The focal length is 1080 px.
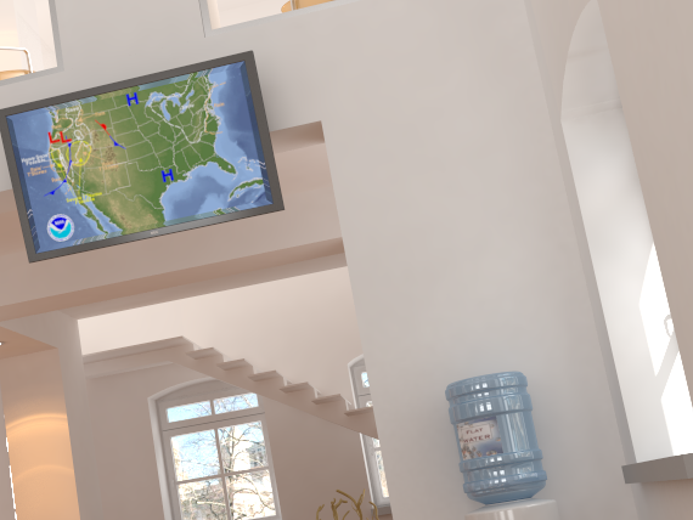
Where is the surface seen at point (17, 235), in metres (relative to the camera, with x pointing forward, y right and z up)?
(7.88, -2.44, 0.19)

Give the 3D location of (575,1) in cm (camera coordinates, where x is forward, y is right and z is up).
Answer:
(436, 88, 99)

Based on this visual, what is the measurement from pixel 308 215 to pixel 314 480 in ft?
14.5

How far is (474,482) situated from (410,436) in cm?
54

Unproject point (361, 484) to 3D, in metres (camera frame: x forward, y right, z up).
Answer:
(11.54, 0.17, -2.41)

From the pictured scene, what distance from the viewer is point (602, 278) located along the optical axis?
16.6ft

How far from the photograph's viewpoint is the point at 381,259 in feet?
18.0

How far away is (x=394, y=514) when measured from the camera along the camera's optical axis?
5.21 meters

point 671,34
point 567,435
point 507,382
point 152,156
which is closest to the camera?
point 671,34

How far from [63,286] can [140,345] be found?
2838 mm

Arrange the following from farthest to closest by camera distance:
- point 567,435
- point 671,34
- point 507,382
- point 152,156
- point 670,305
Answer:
point 152,156
point 567,435
point 507,382
point 670,305
point 671,34

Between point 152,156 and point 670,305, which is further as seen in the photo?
point 152,156

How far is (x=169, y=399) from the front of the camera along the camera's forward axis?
1231 centimetres

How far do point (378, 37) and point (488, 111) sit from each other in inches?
27.5

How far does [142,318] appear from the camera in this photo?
1218cm

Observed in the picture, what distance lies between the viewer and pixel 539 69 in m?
5.62

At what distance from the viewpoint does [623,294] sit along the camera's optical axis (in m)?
5.03

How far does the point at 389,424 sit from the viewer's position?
17.4ft

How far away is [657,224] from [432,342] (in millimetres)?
1880

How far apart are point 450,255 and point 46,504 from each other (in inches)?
237

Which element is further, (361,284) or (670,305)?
(361,284)

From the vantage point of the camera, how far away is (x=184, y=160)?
5551 mm

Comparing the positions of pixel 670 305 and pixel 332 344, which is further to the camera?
pixel 332 344
